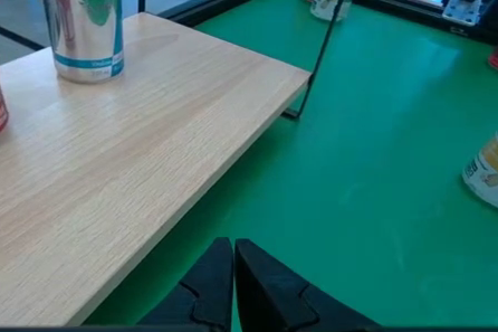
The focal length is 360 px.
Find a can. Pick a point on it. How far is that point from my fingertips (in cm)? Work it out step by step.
Where the fingertips would meet: at (232, 254), depth ≈ 11.0 cm
Can: at (82, 8), depth ≈ 24.0 cm
Forward = object depth − fingertip depth = 24.0 − 11.0 = 13.0 cm
Right of the fingertips ≈ -8.8 cm
Down from the fingertips ≈ -14.1 cm
Distance = √(forward² + right² + down²) = √(13.0² + (-8.8)² + (-14.1)²) = 21.1 cm
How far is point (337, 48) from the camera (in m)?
0.507
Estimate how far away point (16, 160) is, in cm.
20.6
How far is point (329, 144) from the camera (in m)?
0.346
